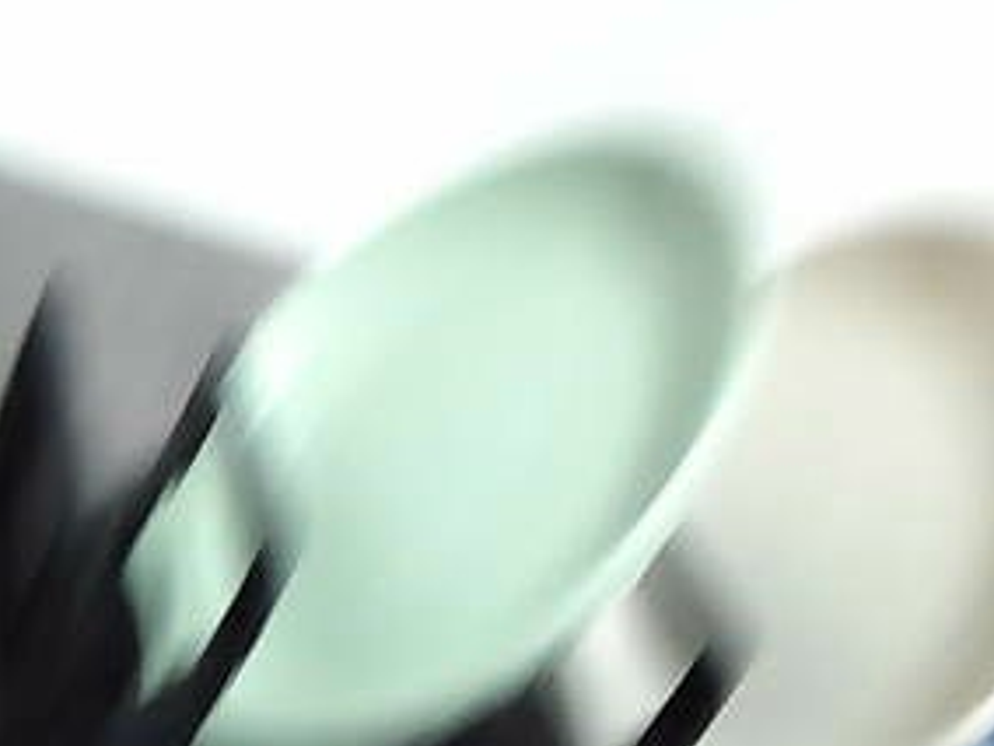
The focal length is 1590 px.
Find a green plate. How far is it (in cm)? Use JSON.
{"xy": [474, 401], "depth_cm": 45.4}
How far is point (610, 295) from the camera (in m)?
0.43
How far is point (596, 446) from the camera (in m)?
0.41
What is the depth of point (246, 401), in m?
0.48
